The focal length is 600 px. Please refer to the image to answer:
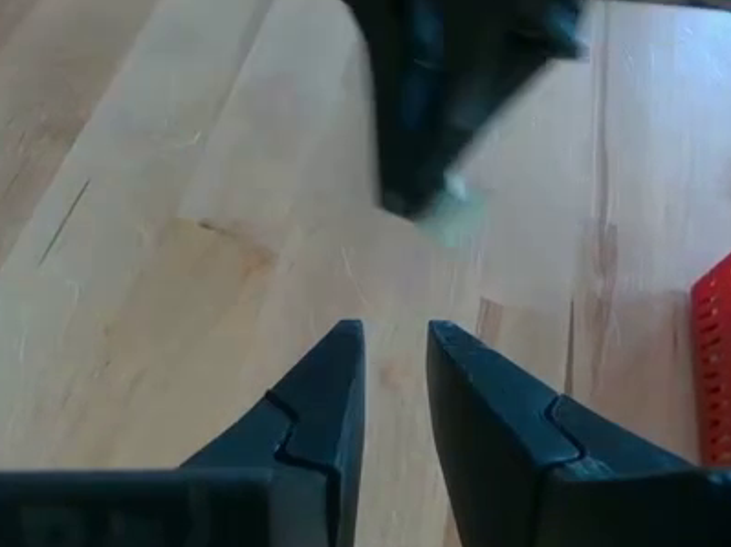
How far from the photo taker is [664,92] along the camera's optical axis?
13.75 inches

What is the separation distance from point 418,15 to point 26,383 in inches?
6.69

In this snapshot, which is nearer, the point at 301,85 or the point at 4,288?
the point at 4,288

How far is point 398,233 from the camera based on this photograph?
10.08 inches

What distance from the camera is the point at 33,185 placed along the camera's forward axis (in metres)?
0.215

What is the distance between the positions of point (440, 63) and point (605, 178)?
0.161 meters

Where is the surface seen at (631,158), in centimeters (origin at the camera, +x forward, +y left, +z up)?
(31.9, -14.2, 6.2)

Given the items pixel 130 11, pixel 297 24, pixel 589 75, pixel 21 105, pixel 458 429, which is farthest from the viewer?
pixel 589 75

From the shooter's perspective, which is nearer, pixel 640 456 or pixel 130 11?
pixel 640 456

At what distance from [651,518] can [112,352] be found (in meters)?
0.190

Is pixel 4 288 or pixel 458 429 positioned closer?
pixel 458 429

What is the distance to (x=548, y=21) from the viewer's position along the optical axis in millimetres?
173

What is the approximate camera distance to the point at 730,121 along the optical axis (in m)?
0.358

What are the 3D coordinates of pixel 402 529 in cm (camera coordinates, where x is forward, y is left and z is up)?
(21.1, -1.3, -8.9)

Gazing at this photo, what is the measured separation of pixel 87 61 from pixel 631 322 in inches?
10.41

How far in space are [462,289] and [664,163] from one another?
0.510 feet

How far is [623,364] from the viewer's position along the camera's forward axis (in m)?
0.267

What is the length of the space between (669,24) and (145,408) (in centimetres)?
38.1

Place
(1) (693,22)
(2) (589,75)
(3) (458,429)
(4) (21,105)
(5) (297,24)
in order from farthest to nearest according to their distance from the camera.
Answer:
(1) (693,22) → (2) (589,75) → (5) (297,24) → (4) (21,105) → (3) (458,429)

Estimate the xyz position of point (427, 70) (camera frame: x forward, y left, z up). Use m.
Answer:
(0.184, -0.019, 0.063)

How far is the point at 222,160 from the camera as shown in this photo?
24.3 centimetres

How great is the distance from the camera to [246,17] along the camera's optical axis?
27.4 centimetres

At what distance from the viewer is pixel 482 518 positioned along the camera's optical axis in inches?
3.24
